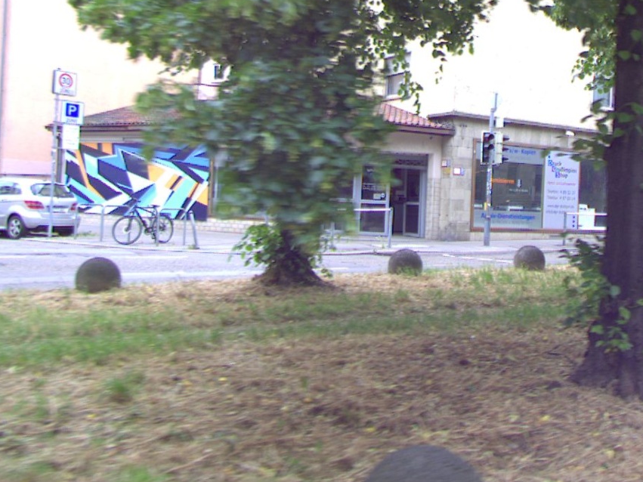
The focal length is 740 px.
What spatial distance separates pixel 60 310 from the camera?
6.47 meters

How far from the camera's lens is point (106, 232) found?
794 inches

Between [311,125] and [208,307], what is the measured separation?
4167 millimetres

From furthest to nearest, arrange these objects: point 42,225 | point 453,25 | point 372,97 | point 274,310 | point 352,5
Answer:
point 42,225 → point 453,25 → point 274,310 → point 352,5 → point 372,97

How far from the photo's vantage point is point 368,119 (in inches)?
114

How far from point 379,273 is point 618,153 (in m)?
5.49

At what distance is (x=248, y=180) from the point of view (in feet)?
9.63

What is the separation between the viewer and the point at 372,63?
3252 mm

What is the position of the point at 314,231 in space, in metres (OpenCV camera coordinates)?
(-0.02, -0.03, 2.78)

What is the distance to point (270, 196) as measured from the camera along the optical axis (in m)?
2.92

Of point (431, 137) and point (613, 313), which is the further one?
point (431, 137)

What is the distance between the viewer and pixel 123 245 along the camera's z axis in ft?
54.5

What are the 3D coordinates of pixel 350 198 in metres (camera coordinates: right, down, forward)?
(0.11, -0.16, 2.84)

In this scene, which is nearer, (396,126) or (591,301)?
(396,126)

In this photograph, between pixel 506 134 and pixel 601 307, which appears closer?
pixel 601 307

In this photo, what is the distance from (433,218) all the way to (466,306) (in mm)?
15070

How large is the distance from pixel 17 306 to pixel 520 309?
454 centimetres

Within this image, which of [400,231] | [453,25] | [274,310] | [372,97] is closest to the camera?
[372,97]

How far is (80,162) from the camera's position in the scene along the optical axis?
89.3 ft

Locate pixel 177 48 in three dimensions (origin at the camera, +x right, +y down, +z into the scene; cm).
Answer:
(-66, -85, 345)

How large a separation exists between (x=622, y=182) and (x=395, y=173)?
6.40ft

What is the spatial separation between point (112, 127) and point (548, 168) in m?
14.8

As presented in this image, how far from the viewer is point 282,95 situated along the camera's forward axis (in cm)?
304
